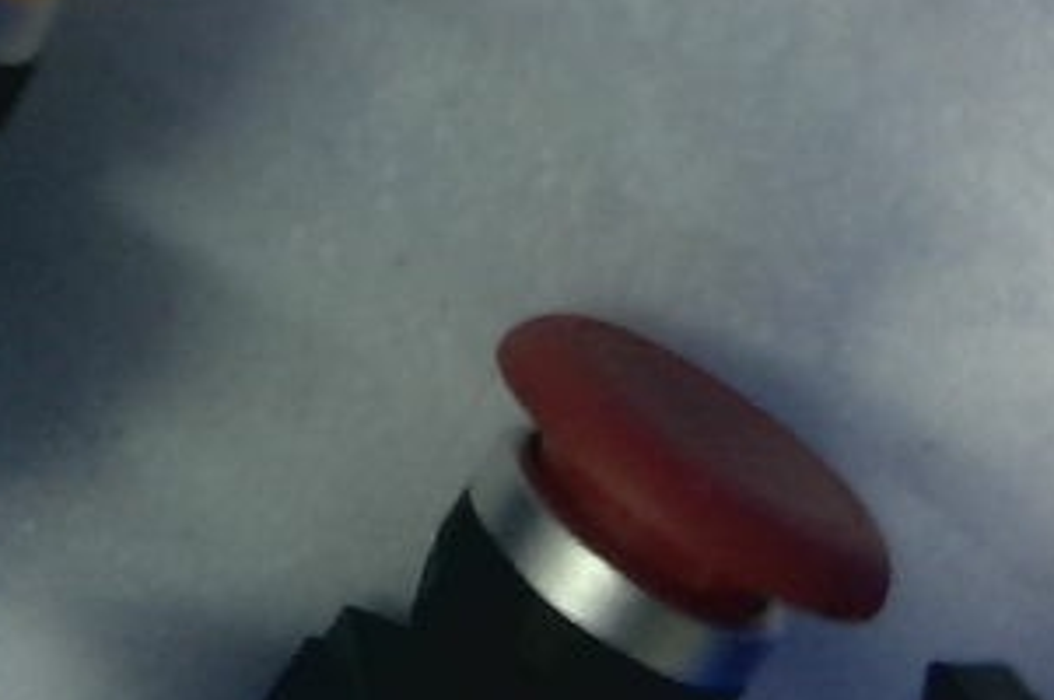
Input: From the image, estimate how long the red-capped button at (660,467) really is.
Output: It's 38 millimetres long.
